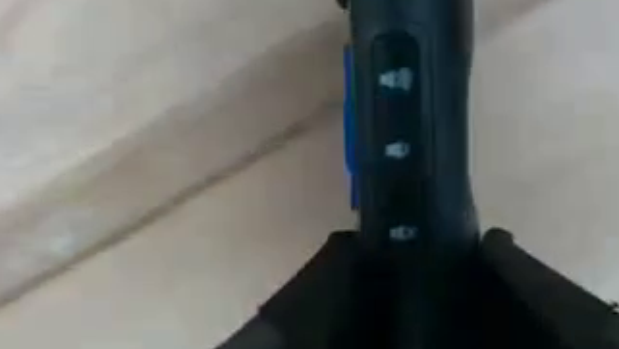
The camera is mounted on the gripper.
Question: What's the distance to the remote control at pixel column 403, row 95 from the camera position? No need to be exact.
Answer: Roughly 0.09 meters

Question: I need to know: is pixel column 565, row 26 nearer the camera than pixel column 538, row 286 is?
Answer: No

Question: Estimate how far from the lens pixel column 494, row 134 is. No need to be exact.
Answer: Roughly 0.12 meters

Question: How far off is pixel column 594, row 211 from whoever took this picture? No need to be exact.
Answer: Roughly 0.13 meters

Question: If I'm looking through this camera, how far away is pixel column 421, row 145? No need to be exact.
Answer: Roughly 0.09 meters

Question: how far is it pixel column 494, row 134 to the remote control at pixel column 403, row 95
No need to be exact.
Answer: Roughly 0.04 meters

